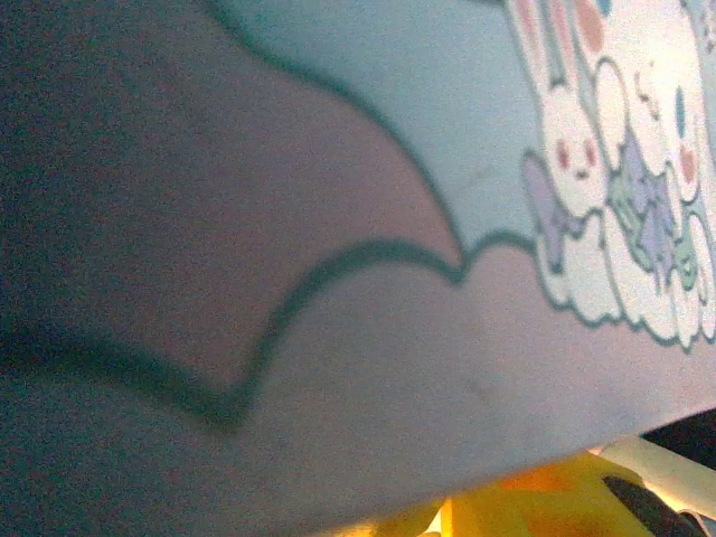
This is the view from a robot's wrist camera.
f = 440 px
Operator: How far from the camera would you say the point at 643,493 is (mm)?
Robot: 57 mm
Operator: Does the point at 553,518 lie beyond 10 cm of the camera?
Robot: No
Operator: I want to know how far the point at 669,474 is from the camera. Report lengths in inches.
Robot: 16.3 in
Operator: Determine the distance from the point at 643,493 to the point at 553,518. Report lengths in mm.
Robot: 14 mm
